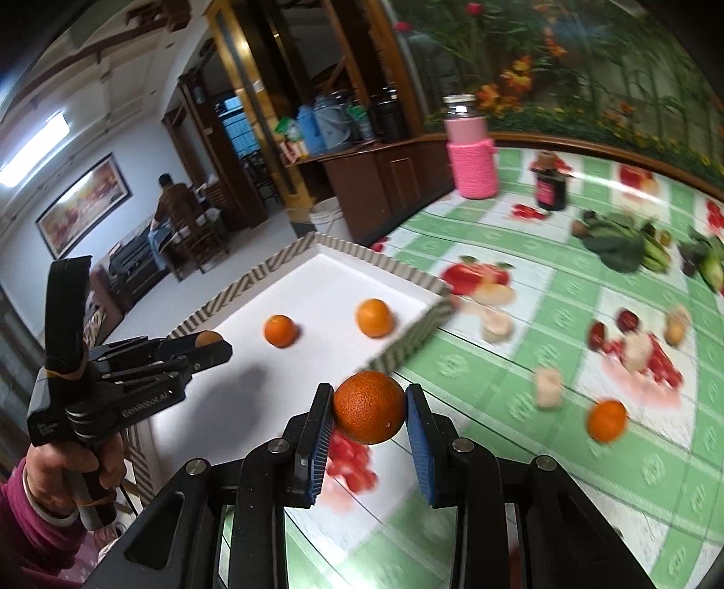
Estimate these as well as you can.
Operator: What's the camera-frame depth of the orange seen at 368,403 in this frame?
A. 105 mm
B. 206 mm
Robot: A. 105 mm
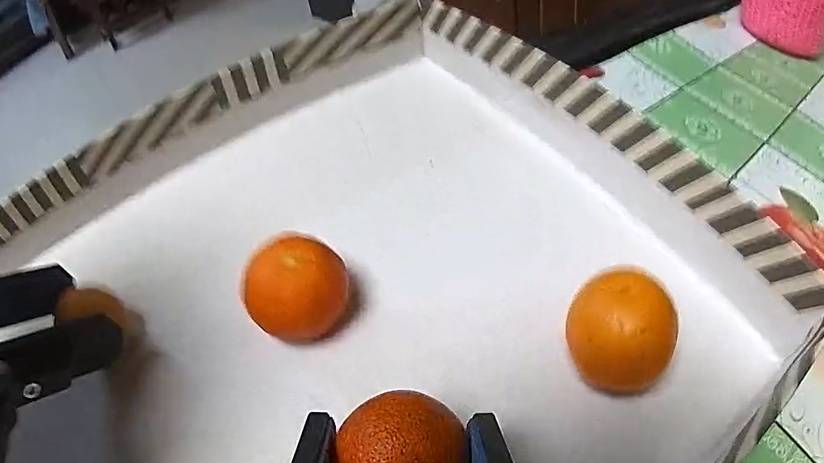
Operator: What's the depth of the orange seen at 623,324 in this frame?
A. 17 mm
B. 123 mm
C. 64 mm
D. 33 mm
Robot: B. 123 mm
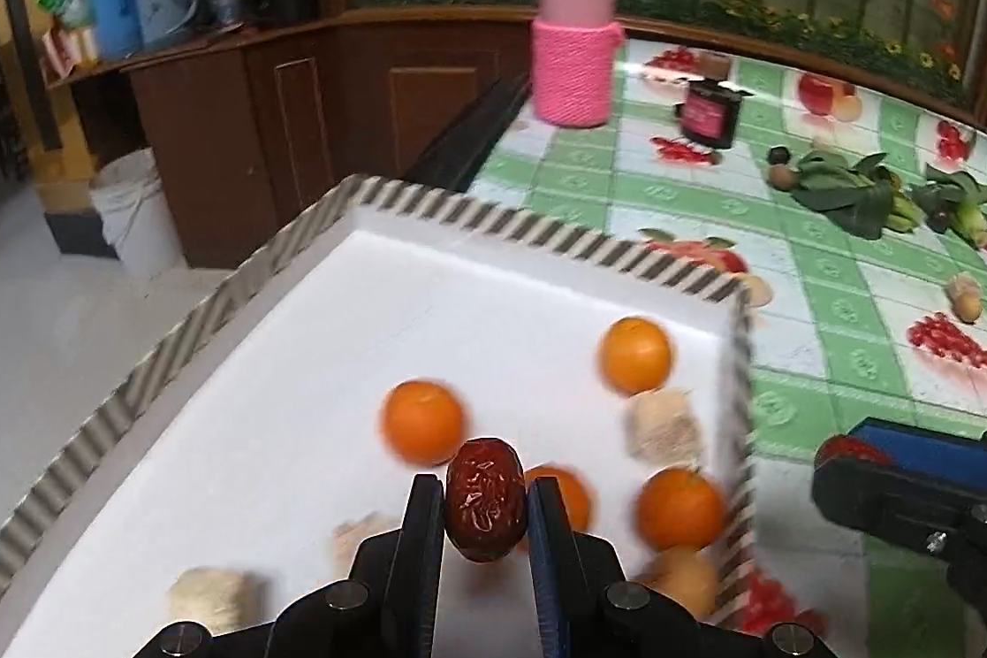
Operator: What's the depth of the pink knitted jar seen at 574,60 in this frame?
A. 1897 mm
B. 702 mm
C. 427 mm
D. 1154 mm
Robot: C. 427 mm
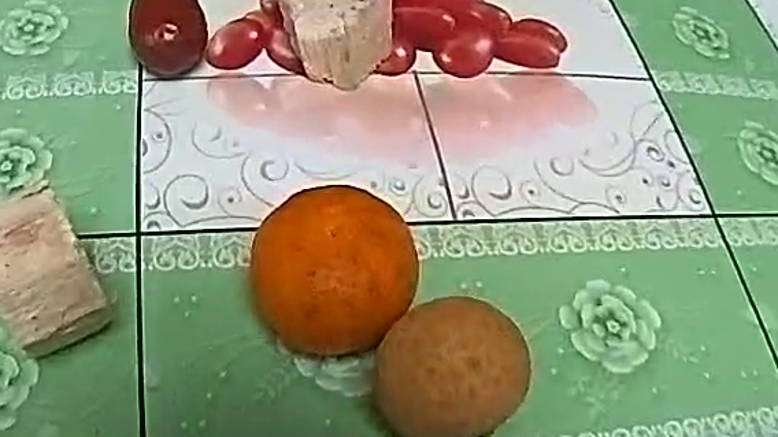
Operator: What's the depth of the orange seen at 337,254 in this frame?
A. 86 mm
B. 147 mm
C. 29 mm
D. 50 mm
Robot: B. 147 mm
